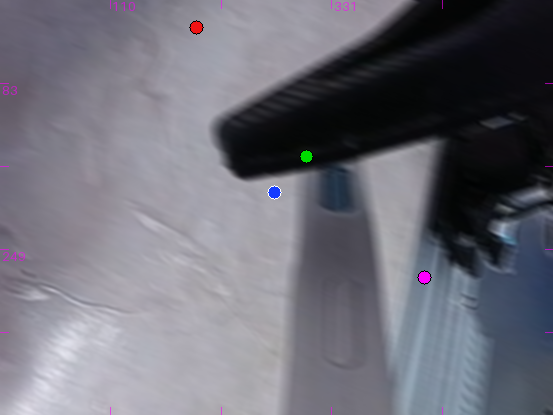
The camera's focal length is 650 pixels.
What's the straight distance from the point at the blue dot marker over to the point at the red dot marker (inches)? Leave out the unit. 3.5
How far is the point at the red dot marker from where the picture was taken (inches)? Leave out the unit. 11.7
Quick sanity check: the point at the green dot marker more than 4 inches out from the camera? no
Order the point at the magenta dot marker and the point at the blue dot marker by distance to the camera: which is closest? point at the blue dot marker
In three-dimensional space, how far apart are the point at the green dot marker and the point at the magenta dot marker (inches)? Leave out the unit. 14.7
